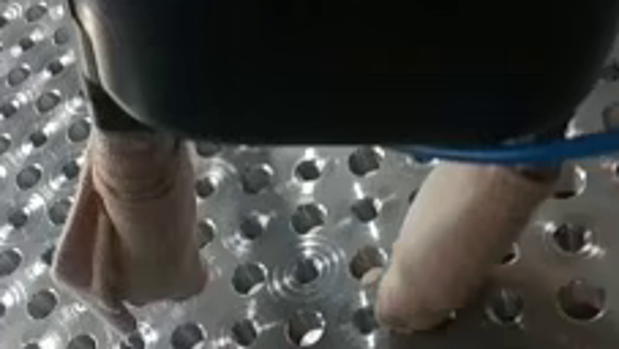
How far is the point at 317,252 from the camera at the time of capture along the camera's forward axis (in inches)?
7.48

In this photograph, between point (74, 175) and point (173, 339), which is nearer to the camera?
point (173, 339)

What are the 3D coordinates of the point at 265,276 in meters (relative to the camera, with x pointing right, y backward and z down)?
(-0.010, -0.191, 0.024)

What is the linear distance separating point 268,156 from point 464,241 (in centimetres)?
8.2

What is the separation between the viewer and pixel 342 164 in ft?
0.663

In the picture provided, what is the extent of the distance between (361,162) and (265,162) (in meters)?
0.025

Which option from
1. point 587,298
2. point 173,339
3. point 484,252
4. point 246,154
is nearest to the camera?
point 484,252

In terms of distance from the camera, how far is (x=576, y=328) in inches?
6.32

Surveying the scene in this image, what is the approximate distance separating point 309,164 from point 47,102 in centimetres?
9.6

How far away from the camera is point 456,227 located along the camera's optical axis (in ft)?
0.454

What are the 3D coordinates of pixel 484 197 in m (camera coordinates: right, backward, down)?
(0.027, -0.133, 0.004)

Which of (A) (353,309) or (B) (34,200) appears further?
(B) (34,200)

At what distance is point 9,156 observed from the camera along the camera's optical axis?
24.2 centimetres

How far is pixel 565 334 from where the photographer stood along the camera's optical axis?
0.161 meters

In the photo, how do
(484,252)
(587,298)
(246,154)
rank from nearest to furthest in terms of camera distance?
(484,252), (587,298), (246,154)

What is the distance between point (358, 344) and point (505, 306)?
0.031m

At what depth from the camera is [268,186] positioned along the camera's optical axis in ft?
0.677

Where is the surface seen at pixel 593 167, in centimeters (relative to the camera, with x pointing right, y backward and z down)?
(6.0, -17.9, -0.1)

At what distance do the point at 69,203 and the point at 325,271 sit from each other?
0.267 feet

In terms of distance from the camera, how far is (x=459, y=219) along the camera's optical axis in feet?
0.449

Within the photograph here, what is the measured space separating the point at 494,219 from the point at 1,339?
13.3 centimetres

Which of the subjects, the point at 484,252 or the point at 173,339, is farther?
the point at 173,339

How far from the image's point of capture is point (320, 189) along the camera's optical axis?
7.88 inches
